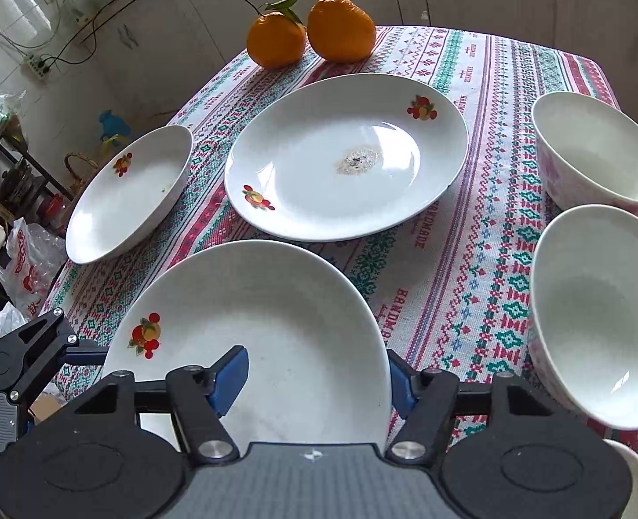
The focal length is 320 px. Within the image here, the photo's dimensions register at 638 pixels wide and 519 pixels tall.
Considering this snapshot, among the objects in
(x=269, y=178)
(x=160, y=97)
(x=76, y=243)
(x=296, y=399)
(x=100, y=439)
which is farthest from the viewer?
(x=160, y=97)

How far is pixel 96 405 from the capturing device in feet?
0.222

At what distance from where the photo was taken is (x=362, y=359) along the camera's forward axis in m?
0.135

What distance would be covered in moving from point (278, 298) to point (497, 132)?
219 mm

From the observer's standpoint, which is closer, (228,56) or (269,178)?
(269,178)

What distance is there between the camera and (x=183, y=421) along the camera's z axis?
62mm

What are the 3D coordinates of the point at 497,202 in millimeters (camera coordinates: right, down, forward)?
(119, -39, 195)

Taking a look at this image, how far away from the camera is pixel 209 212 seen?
269 mm

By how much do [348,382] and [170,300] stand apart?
129 millimetres

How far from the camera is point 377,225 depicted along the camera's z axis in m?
0.187

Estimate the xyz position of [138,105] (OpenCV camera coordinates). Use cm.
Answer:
(-103.6, -91.3, 154.5)

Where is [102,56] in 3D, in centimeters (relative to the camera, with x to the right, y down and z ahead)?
(-114.2, -111.1, 121.1)

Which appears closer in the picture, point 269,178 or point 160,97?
point 269,178

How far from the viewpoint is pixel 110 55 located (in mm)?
1199

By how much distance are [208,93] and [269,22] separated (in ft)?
0.441

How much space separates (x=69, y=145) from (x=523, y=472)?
6.433ft

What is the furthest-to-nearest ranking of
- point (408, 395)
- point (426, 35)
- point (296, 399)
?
point (426, 35), point (296, 399), point (408, 395)

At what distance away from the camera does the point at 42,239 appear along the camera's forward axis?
2.821 feet

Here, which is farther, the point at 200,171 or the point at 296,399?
the point at 200,171

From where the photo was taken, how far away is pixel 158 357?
0.194 meters

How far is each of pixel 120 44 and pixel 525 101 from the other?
172.6 cm

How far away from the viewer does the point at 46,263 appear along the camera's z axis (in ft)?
2.857

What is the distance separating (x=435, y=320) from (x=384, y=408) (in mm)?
73
